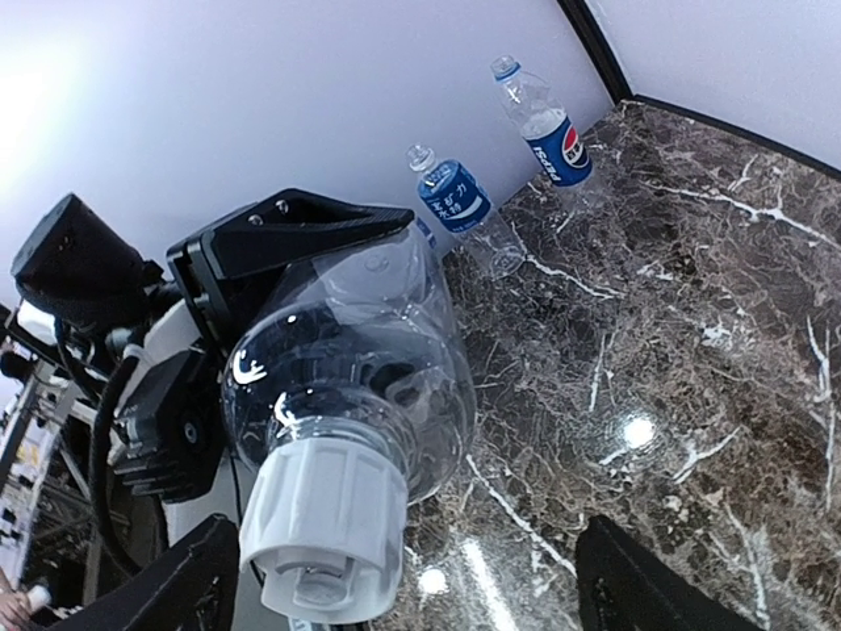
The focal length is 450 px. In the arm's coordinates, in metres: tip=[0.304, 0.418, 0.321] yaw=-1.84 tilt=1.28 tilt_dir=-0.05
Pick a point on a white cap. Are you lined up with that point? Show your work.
White cap: at (325, 515)
Where the gripper would land if lowered straight down: (410, 545)
Gap right in the image ≈ 0.009 m (measured parallel to the ground, though from here the point appears left of the landing spot)
Gap up in the image ≈ -0.004 m
Image right, in the arm's axes = (cos(yaw), sin(yaw)) = (cos(-1.84), sin(-1.84)) = (-0.266, -0.964)
Image up, in the arm's axes = (-sin(yaw), cos(yaw)) = (0.964, -0.266)
Move = gap right · image right + gap up · image up = 0.009 · (-0.266, -0.964) + (-0.004) · (0.964, -0.266) = (-0.006, -0.008) m
Target = tip + move = (0.304, 0.418) + (-0.006, -0.008) = (0.298, 0.410) m
Length of the move = √((-0.006)² + (-0.008)²) = 0.010 m
Lined up (within 0.02 m)? 0.010 < 0.02, so yes
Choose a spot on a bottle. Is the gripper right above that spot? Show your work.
Bottle: at (451, 193)
Where the gripper would land if lowered straight down: (410, 545)
Gap right in the image ≈ -0.059 m (measured parallel to the ground, though from here the point appears right of the landing spot)
Gap up in the image ≈ 0.416 m
Image right, in the arm's axes = (cos(yaw), sin(yaw)) = (cos(-1.84), sin(-1.84)) = (-0.266, -0.964)
Image up, in the arm's axes = (-sin(yaw), cos(yaw)) = (0.964, -0.266)
Move = gap right · image right + gap up · image up = -0.059 · (-0.266, -0.964) + 0.416 · (0.964, -0.266) = (0.417, -0.054) m
Target = tip + move = (0.304, 0.418) + (0.417, -0.054) = (0.721, 0.364) m
Length of the move = √(0.417² + (-0.054)²) = 0.420 m
Lined up (within 0.02 m)? 0.420 ≥ 0.02, so no
